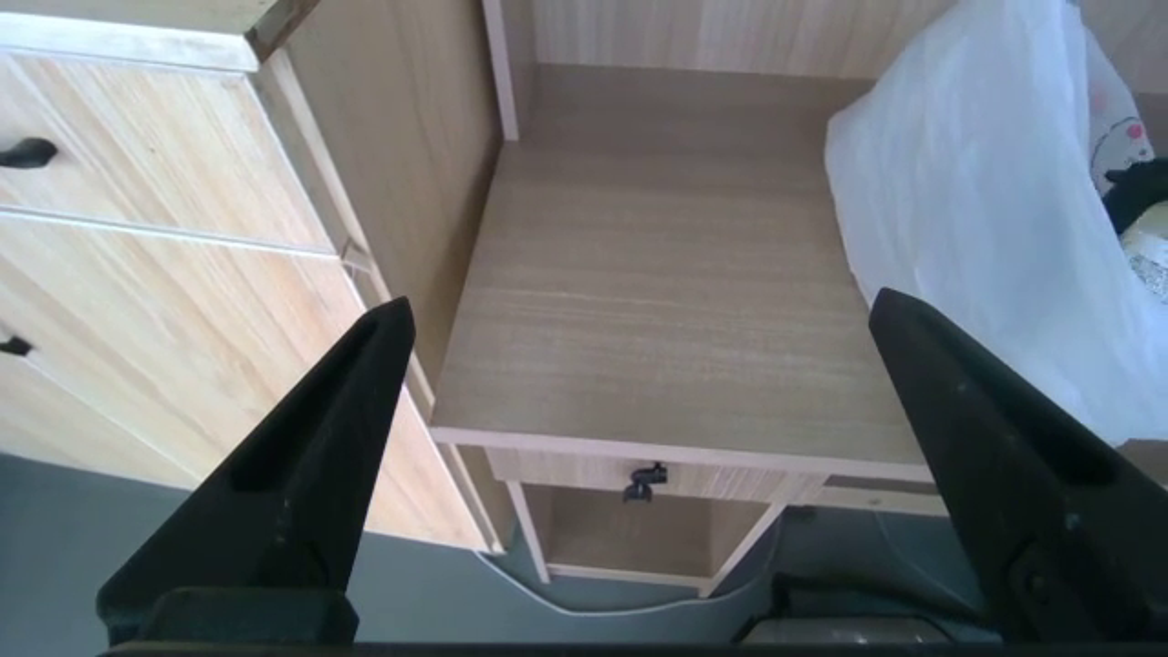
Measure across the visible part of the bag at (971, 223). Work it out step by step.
Real span ~ 19.5 cm
Edges: (838, 223), (1112, 223)
Apparent span = 1112 - 838 = 274 px
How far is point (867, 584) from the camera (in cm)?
105.6
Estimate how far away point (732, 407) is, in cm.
45.1
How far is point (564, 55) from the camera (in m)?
0.691
